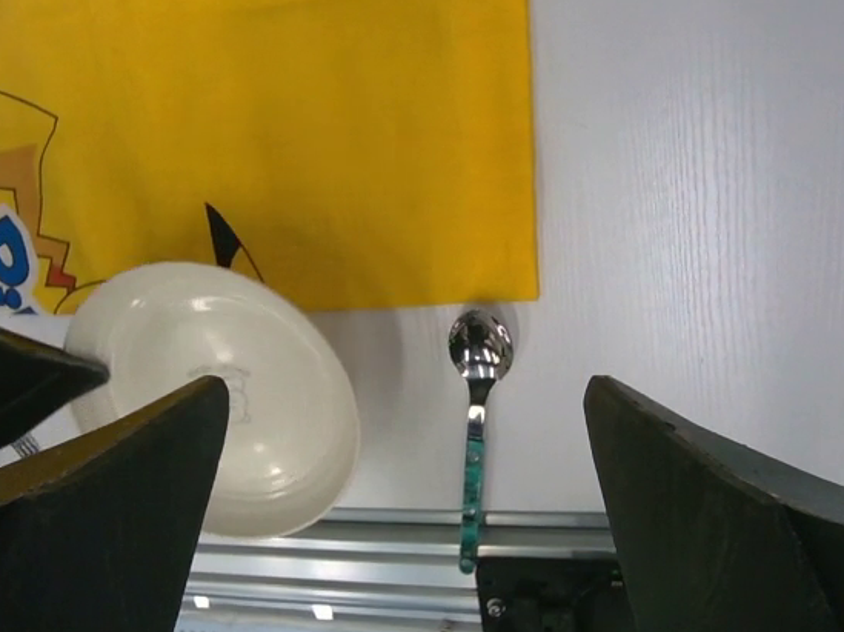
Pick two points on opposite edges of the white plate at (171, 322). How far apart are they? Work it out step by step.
True span ≈ 20.3 cm
Opposite edges: (94, 292), (340, 491)
Apparent span = √((340 − 94)² + (491 − 292)²) = 316 px
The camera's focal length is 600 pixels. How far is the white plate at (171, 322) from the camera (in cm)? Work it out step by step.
Depth = focal length × true span / apparent span = 600 × 20.3 / 316 = 38.5 cm
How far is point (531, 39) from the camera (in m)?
0.333
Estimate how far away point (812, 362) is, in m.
0.352
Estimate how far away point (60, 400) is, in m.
0.375
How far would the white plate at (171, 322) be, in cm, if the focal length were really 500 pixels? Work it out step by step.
Depth = focal length × true span / apparent span = 500 × 20.3 / 316 = 32.1 cm
